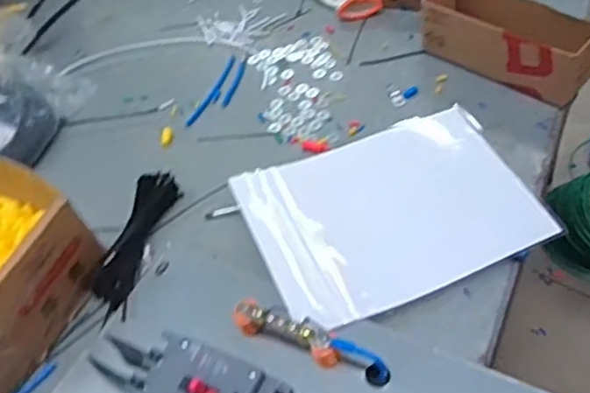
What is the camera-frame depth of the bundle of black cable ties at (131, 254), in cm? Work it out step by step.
Edges: (172, 174), (102, 327)
Actual size parallel to the image plane ≈ 18.3 cm
Apparent size = √((172 - 102)² + (327 - 174)²) = 168 px
Focal length ≈ 650 px
Depth = focal length × actual size / apparent size = 650 × 18.3 / 168 = 70.8 cm
